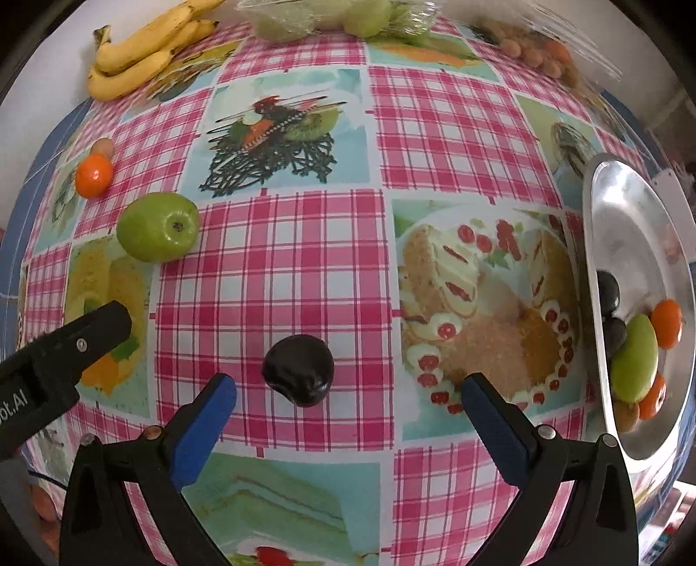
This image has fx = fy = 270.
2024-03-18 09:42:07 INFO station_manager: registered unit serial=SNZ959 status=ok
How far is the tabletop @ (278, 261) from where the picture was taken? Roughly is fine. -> about 12 cm
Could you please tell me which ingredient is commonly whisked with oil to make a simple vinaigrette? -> Vinegar
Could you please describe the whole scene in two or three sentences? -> A robot gripper with blue pads on its fingers is held over a table covered with a pink and white checked cloth printed with food pictures. A dark, shiny round item lies between the fingers, with a green apple-like fruit and a small orange one to the left. A metal tray holding several fruit-like items is on the right, and bananas and clear plastic containers of produce are at the far side.
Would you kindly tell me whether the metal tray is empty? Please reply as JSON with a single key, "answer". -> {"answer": "no"}
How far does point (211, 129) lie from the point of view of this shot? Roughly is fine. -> about 14 cm
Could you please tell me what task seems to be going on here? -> The gripper seems to be picking up fruit-like items from the table, perhaps to put them in the metal tray.
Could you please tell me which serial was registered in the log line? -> The registered serial was SNZ959.
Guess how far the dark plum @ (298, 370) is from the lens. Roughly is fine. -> about 9 cm
